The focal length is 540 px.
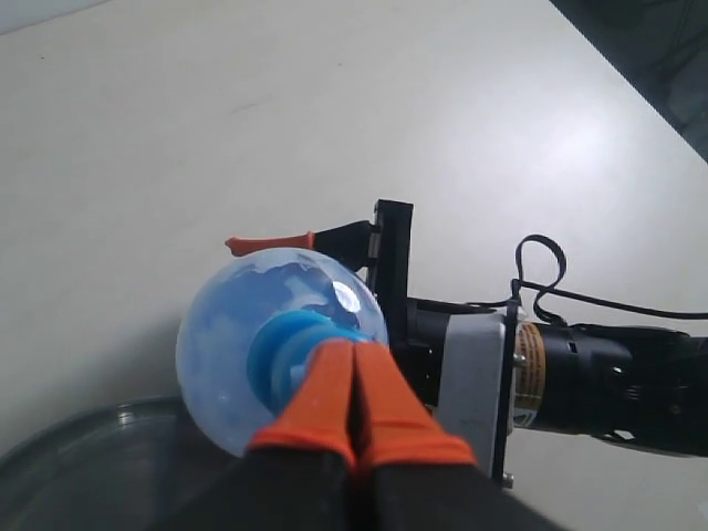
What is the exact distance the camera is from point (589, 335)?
0.942 ft

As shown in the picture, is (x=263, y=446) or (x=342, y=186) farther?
(x=342, y=186)

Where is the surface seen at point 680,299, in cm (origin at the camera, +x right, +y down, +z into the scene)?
(33.4, 5.9, 55.9)

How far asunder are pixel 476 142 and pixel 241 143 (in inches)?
9.39

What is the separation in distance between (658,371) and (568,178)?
0.346 m

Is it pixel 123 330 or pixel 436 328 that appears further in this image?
pixel 123 330

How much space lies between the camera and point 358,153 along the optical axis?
1.630 feet

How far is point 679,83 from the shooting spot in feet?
6.146

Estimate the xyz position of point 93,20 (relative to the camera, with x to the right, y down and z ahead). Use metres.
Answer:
(-0.218, -0.186, 0.465)

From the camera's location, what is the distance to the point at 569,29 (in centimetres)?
69.3

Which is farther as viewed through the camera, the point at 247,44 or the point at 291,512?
the point at 247,44

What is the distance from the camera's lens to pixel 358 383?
0.323 ft

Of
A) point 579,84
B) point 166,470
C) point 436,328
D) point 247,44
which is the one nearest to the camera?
point 436,328

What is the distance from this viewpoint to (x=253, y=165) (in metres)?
0.455

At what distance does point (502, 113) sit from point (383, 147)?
0.526 feet

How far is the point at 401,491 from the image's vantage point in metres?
0.066

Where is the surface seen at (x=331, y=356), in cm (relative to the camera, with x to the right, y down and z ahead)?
(-0.4, 2.3, 10.7)

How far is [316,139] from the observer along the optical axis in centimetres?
48.8

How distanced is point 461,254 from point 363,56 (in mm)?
224

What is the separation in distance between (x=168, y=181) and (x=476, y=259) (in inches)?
10.62

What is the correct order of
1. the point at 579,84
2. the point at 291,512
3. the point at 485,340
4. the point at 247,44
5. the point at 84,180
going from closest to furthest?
1. the point at 291,512
2. the point at 485,340
3. the point at 84,180
4. the point at 247,44
5. the point at 579,84

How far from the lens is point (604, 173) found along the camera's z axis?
600mm

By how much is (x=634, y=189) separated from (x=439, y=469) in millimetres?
618
